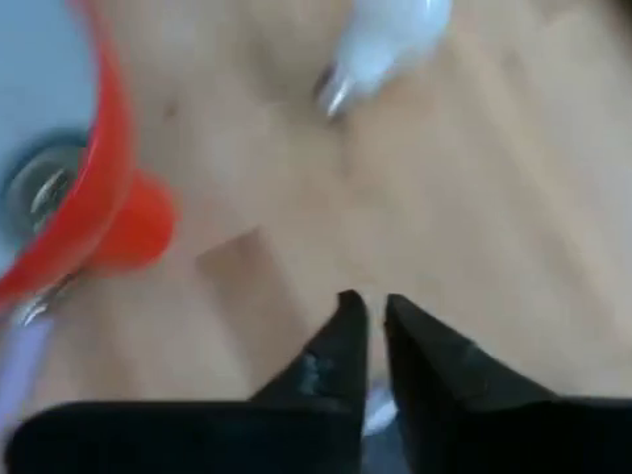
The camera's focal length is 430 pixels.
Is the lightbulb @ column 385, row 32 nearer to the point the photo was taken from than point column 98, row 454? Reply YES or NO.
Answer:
NO
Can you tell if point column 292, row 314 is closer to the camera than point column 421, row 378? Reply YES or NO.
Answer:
NO
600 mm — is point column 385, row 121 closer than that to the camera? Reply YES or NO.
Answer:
YES
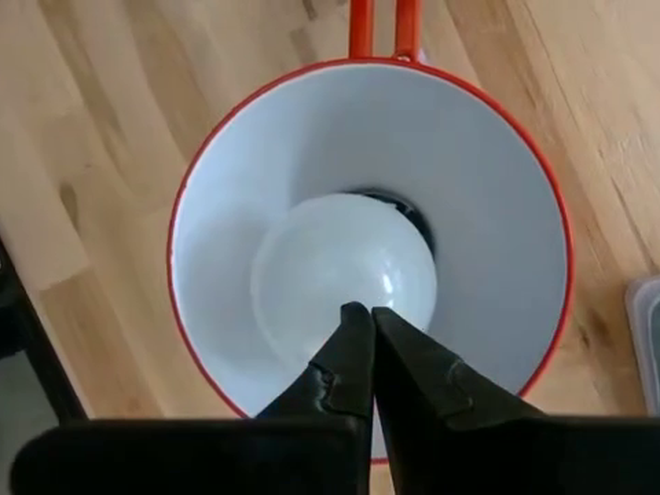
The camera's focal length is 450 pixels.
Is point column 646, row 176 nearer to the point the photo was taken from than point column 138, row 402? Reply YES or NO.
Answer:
YES
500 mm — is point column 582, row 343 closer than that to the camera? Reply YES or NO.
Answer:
YES
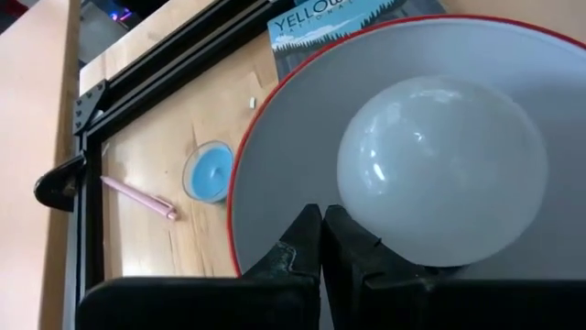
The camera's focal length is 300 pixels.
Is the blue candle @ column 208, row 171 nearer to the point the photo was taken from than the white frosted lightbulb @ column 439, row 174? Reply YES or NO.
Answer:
NO
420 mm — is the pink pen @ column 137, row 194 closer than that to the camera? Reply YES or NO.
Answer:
YES
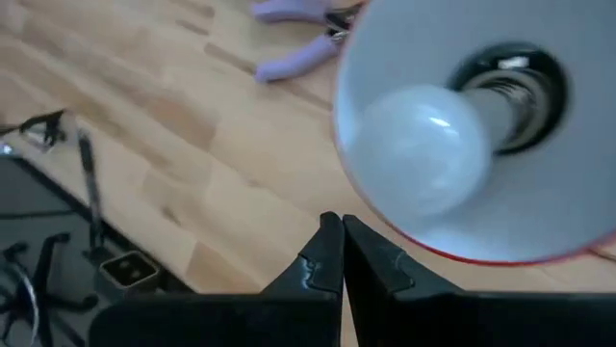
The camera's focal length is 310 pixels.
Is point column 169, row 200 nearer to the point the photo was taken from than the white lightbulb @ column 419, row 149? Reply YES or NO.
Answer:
NO
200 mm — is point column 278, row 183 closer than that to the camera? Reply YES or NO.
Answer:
NO
